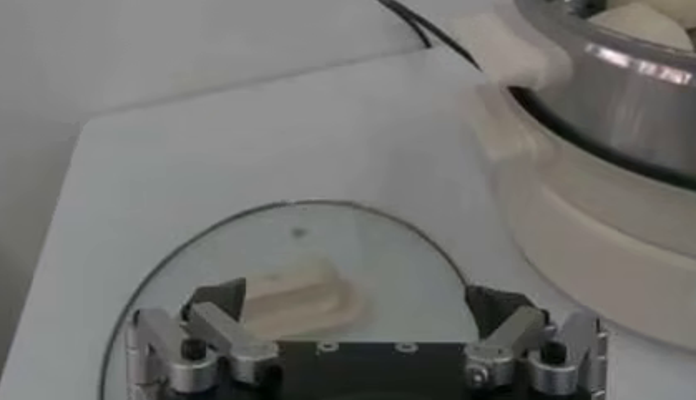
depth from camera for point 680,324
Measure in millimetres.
around 355 millimetres
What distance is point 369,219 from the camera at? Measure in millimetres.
around 481 millimetres
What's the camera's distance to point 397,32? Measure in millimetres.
around 667 millimetres
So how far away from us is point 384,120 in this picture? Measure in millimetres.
around 587 millimetres
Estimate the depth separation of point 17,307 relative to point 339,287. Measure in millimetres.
around 425 millimetres
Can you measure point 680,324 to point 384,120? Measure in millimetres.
around 331 millimetres
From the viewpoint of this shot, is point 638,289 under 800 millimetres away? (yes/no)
yes
